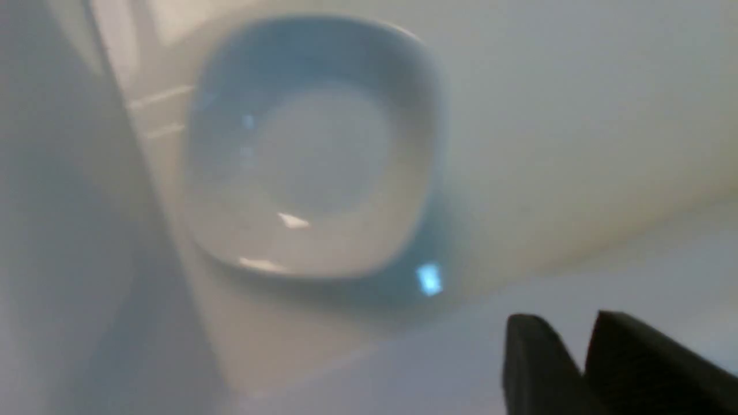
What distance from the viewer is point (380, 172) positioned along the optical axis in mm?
278

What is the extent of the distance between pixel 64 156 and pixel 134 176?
0.118ft

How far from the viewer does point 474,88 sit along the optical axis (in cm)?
28.6

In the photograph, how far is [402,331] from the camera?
10.78 inches

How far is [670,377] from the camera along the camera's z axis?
8.5 cm

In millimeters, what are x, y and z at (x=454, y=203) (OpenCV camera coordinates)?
(40, -7, 281)

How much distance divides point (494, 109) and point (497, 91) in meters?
0.010

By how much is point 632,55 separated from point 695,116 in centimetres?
5.0

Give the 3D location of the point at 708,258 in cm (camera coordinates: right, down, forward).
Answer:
(13.0, 1.6, 20.9)

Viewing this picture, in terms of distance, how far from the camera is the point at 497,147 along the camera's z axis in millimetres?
286

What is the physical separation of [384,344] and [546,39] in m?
0.189

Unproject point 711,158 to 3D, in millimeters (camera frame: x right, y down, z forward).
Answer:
(189, -34, 299)

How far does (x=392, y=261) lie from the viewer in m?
0.276

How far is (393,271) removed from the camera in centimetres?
27.5

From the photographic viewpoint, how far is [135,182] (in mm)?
267

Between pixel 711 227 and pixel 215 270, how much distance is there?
0.241m

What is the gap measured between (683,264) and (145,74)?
26.7 centimetres

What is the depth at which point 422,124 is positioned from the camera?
28.2cm
